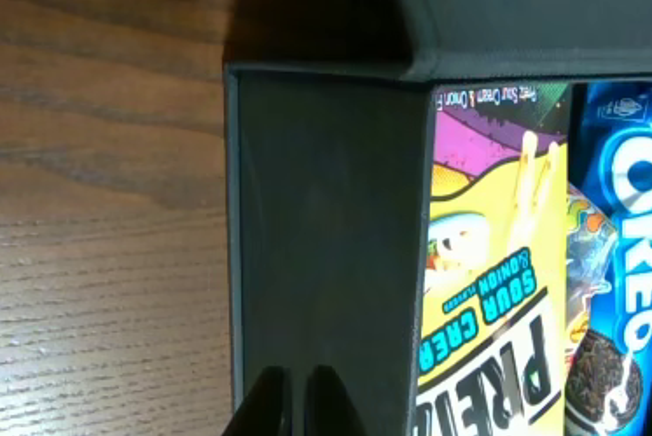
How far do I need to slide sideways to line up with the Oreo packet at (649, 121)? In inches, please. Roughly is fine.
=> 5 inches to the right
